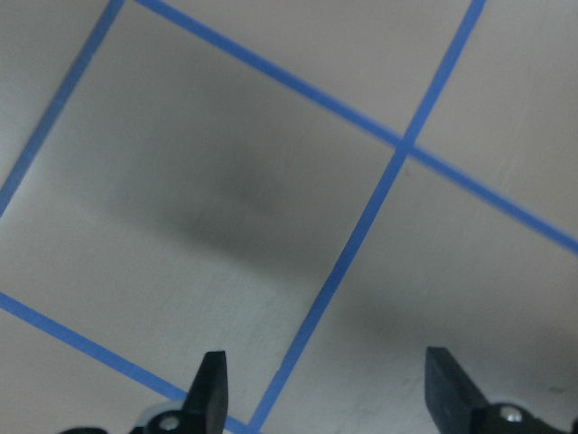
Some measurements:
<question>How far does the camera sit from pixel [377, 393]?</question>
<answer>0.326m.</answer>
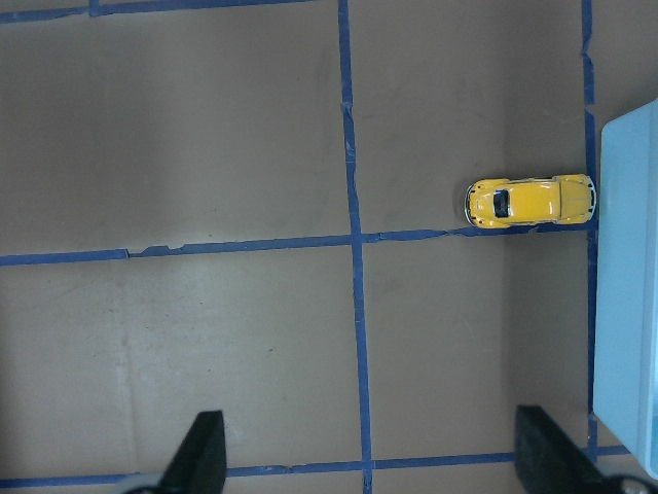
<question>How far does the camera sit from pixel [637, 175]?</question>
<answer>0.401m.</answer>
